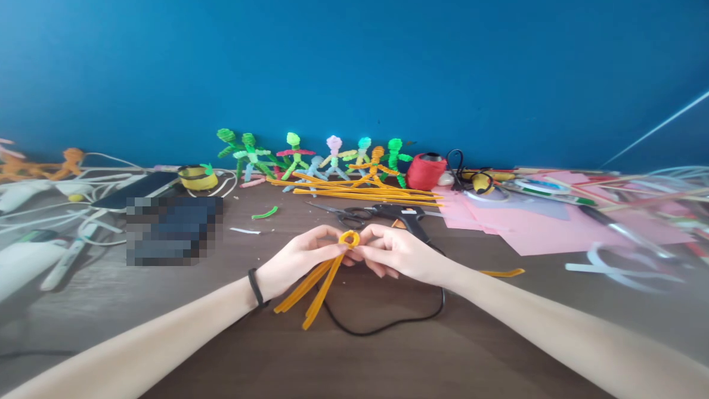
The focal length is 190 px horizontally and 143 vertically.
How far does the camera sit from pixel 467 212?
37.7 cm

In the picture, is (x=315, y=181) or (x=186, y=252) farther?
(x=315, y=181)

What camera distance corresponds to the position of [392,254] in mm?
209

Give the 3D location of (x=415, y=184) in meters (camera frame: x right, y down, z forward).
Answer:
(0.130, -0.044, 0.424)

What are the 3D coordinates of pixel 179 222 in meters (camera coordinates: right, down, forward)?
(-0.274, 0.048, 0.277)

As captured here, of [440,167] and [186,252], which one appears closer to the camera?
[186,252]

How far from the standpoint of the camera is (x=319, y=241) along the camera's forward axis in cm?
24.0

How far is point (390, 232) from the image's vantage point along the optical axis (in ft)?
0.749

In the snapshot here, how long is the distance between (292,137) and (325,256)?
0.314 m

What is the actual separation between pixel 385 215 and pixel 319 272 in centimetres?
17.2

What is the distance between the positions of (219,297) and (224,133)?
377 mm

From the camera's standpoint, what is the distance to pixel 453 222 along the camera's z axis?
0.353 m

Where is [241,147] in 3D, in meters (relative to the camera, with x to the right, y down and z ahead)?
(-0.241, -0.148, 0.388)

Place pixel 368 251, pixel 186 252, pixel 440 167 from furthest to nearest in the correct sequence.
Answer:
1. pixel 440 167
2. pixel 186 252
3. pixel 368 251

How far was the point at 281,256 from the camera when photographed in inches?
7.88

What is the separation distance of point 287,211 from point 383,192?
0.661 ft

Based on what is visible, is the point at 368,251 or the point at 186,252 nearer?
the point at 368,251

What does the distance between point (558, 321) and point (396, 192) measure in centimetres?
29.2

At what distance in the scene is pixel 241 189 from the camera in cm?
39.5

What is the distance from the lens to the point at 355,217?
0.342 meters

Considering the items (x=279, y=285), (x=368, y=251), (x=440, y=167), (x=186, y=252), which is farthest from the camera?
(x=440, y=167)

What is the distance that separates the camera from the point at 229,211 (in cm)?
34.0

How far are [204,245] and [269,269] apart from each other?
18.8 centimetres
